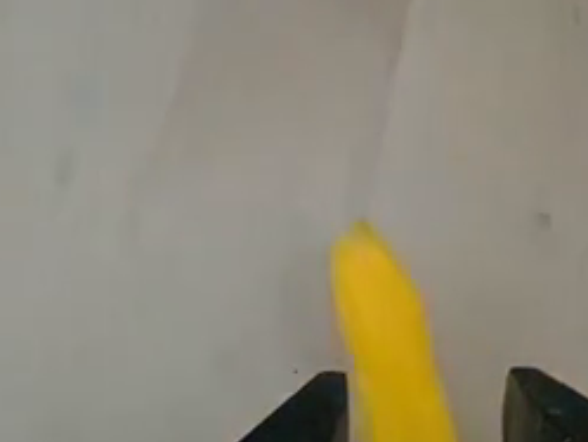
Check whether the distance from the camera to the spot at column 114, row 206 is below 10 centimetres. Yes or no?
no
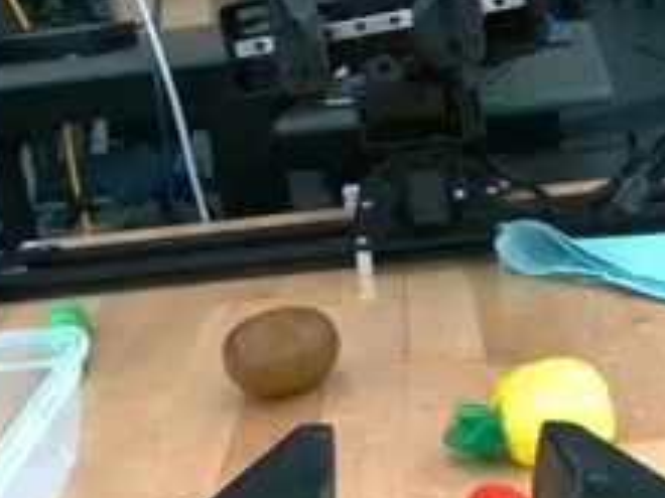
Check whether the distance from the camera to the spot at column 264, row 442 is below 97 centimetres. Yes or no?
yes
